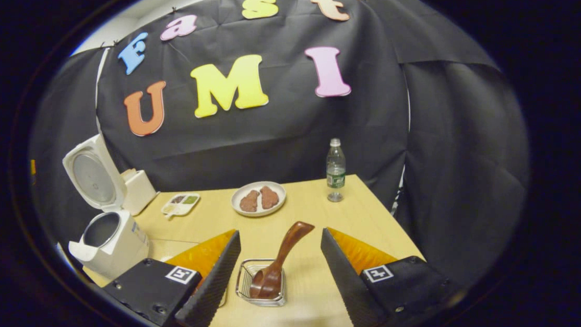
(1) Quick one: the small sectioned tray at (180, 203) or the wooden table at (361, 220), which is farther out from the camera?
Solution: the small sectioned tray
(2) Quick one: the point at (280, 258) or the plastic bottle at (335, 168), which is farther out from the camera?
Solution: the plastic bottle at (335, 168)
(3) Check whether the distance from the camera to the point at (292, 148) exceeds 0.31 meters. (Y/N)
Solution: Y
